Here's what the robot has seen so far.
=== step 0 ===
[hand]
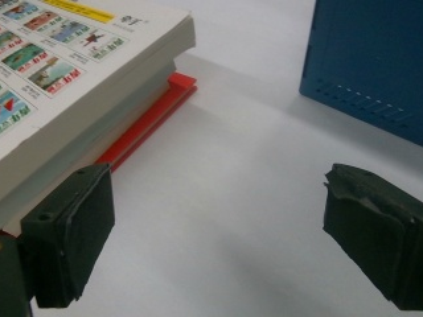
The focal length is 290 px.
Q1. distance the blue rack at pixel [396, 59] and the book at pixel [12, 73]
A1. Approx. 224 millimeters.

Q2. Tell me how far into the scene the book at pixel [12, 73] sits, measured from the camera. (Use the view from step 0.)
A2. Approx. 171 millimeters.

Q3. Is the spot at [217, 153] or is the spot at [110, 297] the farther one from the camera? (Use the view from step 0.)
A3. The spot at [217, 153].

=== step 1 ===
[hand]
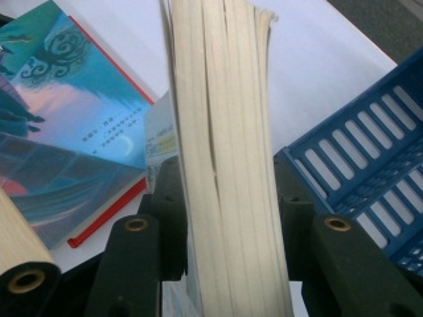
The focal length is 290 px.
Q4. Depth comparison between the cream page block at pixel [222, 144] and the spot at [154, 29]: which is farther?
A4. The spot at [154, 29].

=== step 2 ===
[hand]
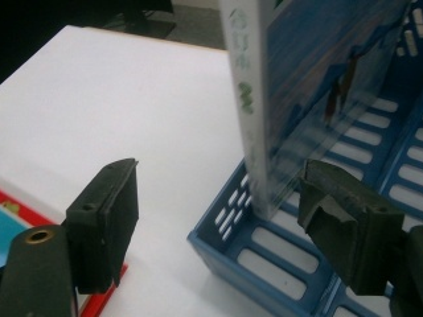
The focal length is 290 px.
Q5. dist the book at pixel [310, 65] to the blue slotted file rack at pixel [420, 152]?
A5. Approx. 185 millimeters.

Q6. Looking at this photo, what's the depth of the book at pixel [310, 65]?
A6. Approx. 164 millimeters.

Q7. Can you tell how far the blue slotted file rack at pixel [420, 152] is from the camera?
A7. Approx. 277 millimeters.

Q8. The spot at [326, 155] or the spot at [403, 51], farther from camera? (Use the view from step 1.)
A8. The spot at [403, 51].

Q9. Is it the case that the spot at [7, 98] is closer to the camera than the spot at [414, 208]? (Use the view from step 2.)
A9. No.

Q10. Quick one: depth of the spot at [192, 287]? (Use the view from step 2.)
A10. Approx. 247 millimeters.

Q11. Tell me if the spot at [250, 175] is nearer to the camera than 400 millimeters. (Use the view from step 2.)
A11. Yes.

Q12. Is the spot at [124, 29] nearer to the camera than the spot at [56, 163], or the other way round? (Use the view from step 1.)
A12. The spot at [56, 163].

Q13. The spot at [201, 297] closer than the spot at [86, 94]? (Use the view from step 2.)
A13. Yes.

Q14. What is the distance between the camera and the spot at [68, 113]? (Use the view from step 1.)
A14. Approx. 293 millimeters.

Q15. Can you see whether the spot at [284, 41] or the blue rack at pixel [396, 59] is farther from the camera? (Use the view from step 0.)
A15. The spot at [284, 41].

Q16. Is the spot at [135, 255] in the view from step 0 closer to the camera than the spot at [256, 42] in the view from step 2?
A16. No.

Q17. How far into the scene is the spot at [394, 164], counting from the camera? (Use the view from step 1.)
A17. Approx. 339 millimeters.

